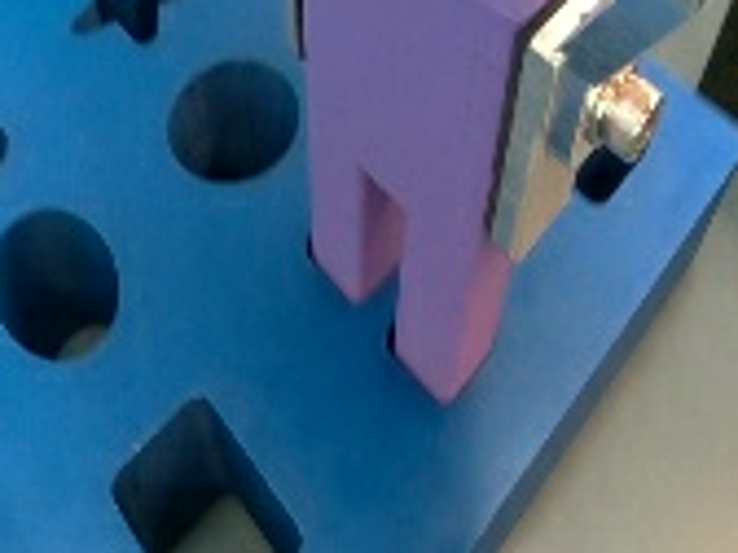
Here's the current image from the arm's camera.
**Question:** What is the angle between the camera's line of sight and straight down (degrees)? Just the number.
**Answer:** 35

